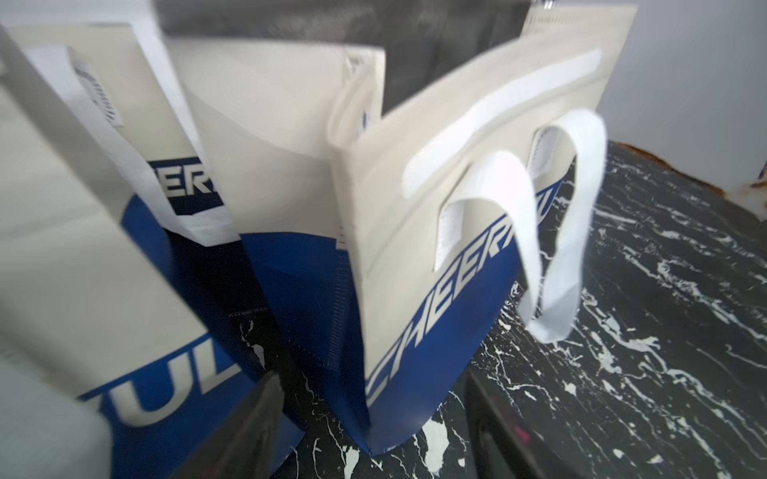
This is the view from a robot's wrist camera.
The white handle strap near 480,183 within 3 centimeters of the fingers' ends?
No.

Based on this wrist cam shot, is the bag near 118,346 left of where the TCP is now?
Yes.

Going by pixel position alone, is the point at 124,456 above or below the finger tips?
Below.

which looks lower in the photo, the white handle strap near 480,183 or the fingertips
The fingertips.

